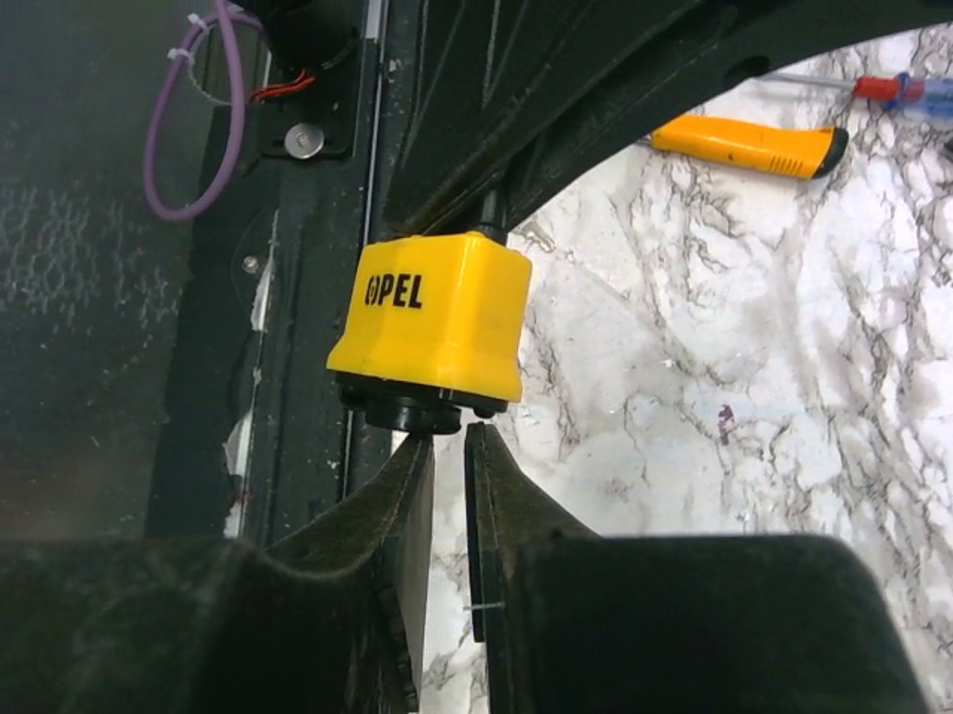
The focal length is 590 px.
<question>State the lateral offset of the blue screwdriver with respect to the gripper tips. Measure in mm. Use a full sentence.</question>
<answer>With respect to the gripper tips, the lateral displacement of the blue screwdriver is 312 millimeters right.</answer>
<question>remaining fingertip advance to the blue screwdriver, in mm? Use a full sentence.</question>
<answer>Only counting the approach direction, the blue screwdriver is forward of the fingertip plane by 308 millimeters.</answer>
